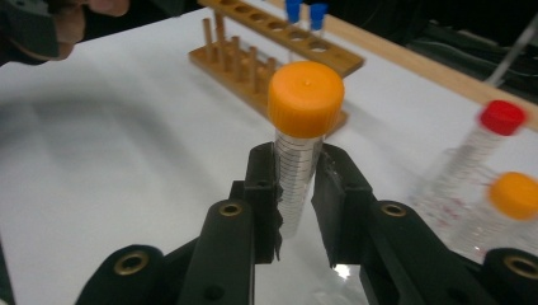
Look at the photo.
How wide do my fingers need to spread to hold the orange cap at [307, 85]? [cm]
1.7
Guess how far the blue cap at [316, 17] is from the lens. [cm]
25.7
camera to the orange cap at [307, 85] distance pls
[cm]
6.1
